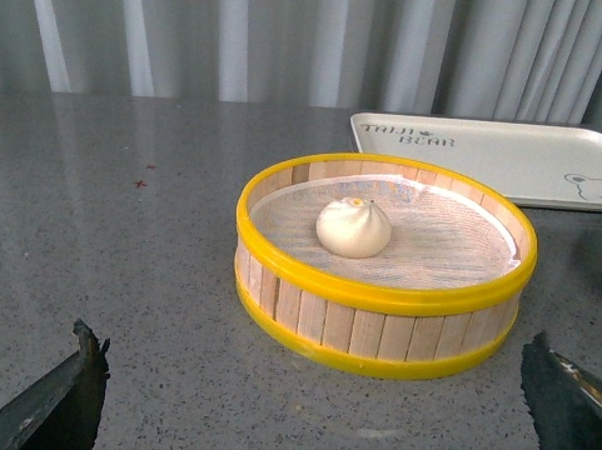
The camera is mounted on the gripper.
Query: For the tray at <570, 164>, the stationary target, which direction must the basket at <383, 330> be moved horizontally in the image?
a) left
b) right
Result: b
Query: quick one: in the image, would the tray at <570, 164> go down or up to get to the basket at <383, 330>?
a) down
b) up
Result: a
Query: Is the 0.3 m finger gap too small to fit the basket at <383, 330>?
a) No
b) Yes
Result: a
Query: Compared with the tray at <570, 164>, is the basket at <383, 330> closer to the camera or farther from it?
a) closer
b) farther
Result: a
